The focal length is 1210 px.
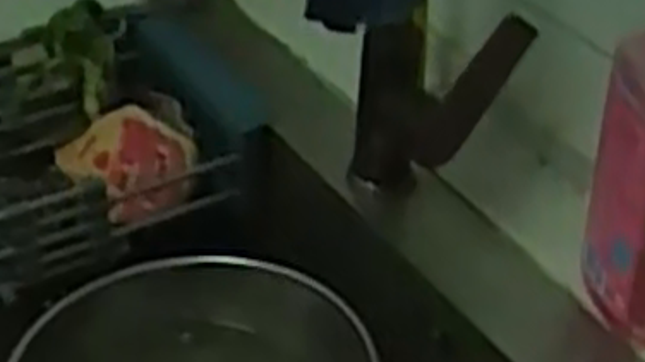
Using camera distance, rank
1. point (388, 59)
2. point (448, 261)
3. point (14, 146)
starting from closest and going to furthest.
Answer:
point (388, 59) < point (448, 261) < point (14, 146)

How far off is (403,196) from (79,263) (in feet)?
0.833

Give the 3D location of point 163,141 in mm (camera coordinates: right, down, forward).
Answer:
(-126, -31, 956)

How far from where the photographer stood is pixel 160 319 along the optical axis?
36.64 inches

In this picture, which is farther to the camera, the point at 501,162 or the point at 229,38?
the point at 229,38

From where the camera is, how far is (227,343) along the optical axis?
3.006ft

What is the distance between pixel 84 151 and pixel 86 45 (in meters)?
0.124

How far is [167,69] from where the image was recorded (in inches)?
42.01

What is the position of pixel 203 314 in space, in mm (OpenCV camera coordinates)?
(-92, 103, 933)

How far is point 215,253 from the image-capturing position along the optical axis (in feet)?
3.089

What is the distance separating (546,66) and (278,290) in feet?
0.903

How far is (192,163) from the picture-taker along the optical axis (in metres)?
0.959

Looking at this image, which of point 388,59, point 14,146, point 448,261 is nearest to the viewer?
point 388,59

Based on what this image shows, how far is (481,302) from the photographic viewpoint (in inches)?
35.69

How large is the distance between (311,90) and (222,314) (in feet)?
0.688

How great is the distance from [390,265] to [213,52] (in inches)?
11.93

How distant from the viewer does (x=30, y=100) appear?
1.034 metres

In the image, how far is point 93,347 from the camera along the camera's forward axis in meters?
0.919

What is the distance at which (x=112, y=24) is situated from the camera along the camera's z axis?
40.70 inches

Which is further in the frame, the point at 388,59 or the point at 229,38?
the point at 229,38

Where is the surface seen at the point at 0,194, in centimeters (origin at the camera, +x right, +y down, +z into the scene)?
(-25.4, 1.1, 94.7)

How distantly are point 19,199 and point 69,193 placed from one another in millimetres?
46

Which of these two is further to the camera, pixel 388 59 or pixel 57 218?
pixel 57 218
